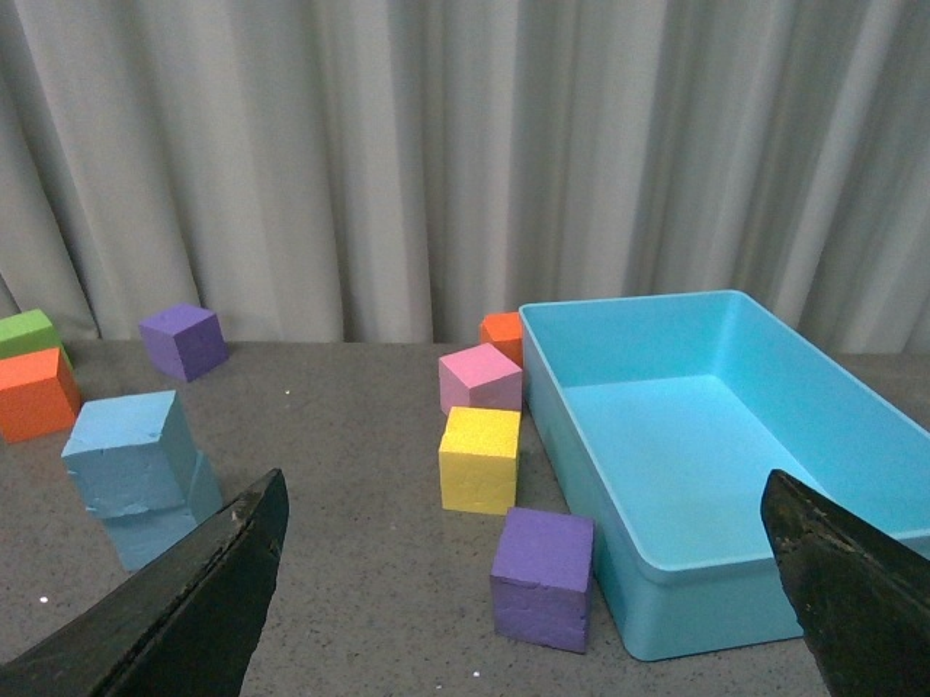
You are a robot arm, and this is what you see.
Guess how far the big blue-green box near <670, 400> is from the lens.
About 604 mm.

Could you tell me whether the purple cube near <541, 572> would fit into a gap 90 mm wide?
Yes

How far is the purple cube near <541, 572> from where the picture was taken?
345 mm, roughly.

